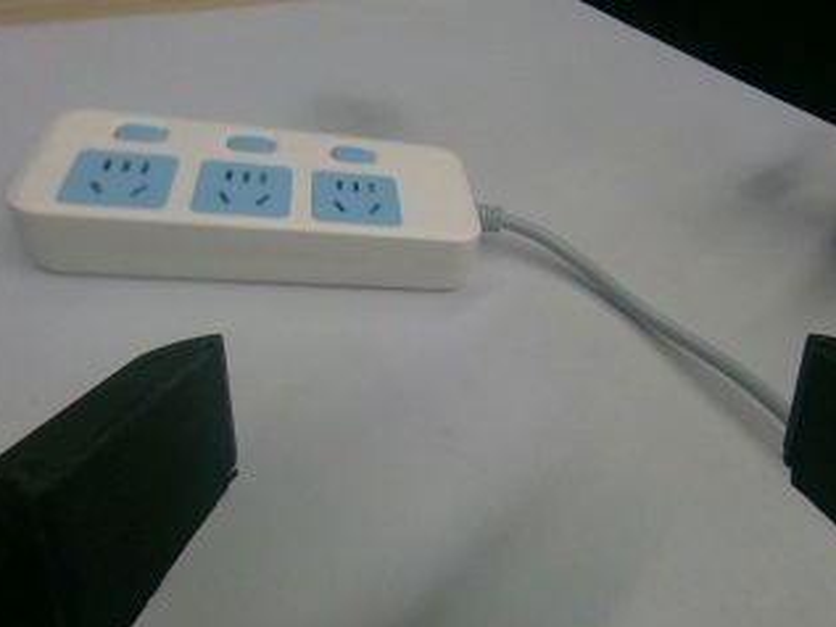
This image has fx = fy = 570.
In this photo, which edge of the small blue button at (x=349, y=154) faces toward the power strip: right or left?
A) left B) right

A

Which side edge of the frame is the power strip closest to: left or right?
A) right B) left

B

